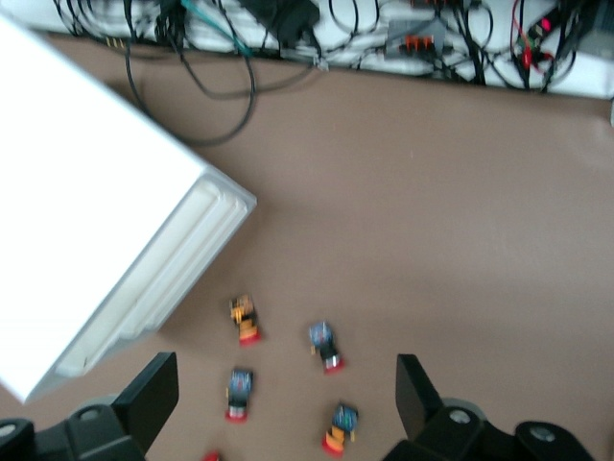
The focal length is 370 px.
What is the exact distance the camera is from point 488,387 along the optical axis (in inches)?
24.30

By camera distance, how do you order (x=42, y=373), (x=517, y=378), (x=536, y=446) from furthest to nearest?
(x=517, y=378), (x=42, y=373), (x=536, y=446)

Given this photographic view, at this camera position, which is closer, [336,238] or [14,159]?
[14,159]

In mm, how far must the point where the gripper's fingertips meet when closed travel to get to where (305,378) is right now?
494

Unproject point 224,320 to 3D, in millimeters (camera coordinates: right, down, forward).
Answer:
(-146, 145, 631)

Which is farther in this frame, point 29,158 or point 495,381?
point 495,381

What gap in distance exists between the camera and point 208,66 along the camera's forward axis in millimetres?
642

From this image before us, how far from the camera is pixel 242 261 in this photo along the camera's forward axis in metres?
0.633

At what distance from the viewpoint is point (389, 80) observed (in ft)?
2.081

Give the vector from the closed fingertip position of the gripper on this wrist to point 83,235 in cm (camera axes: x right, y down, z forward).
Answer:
(-20.2, -6.1, 18.3)

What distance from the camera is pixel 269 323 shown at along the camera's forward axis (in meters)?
0.629

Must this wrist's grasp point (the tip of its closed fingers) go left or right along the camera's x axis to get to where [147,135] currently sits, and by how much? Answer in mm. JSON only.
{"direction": "left", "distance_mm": 144}

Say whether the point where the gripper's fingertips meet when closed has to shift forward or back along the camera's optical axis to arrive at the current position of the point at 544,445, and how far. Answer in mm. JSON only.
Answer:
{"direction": "back", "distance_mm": 73}

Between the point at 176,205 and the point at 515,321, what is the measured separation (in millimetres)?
571

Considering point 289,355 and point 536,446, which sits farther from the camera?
point 289,355

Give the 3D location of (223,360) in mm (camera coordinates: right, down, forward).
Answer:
(-148, 214, 629)

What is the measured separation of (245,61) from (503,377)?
0.693 m

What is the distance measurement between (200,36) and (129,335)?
0.505m

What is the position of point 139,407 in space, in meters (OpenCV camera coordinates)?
(-0.054, 0.055, 0.117)

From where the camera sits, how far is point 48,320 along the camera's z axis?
345mm

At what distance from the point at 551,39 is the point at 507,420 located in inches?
25.37

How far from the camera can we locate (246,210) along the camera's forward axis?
1.990 feet

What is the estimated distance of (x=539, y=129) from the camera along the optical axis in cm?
62.6

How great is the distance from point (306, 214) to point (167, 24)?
0.405 m

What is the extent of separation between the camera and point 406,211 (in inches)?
24.74

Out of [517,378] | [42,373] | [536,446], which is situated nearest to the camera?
[536,446]

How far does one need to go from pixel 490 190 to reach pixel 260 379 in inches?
19.83
